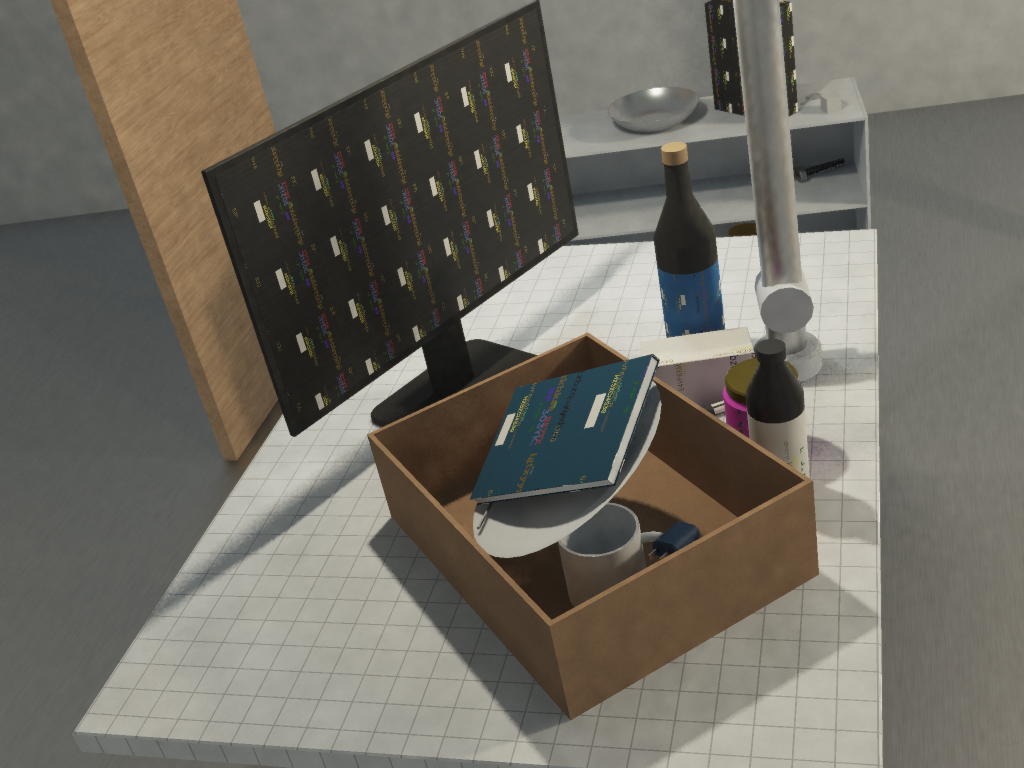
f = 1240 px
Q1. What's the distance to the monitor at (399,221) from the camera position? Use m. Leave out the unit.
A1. 1.48

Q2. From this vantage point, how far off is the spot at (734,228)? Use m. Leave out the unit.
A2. 2.47

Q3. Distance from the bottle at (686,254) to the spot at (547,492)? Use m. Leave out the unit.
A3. 0.40

